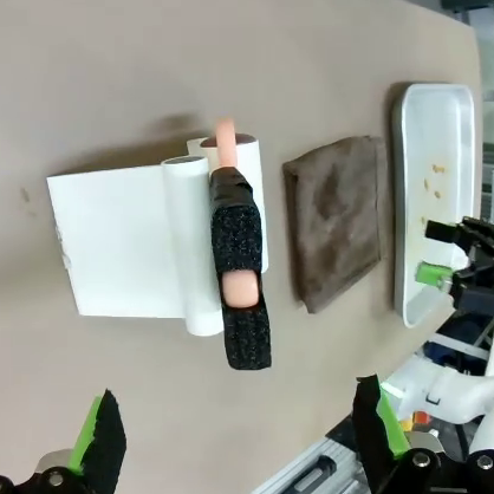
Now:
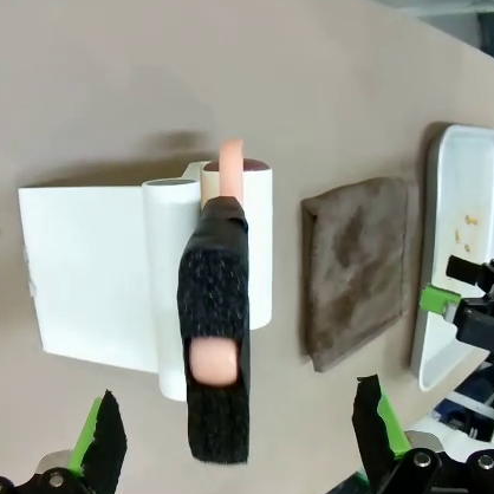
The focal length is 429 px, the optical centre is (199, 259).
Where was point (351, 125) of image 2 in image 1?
[320, 94]
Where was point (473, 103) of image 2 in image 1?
[431, 61]
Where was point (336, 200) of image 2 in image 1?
[312, 161]
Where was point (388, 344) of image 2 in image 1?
[371, 286]
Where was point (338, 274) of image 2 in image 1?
[320, 226]
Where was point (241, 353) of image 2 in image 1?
[260, 282]
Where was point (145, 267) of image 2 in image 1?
[167, 230]
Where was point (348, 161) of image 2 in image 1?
[320, 126]
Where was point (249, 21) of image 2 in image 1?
[225, 13]
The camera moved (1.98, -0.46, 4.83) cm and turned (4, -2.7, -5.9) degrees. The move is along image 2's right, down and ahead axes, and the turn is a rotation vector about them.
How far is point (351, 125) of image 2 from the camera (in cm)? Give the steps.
Same point in image 1: (320, 94)
Lens distortion: too large to triangulate
Depth ~ 36.6 cm
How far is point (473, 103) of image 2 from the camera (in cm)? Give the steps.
Same point in image 1: (431, 61)
Lens distortion: too large to triangulate
Depth ~ 50.6 cm
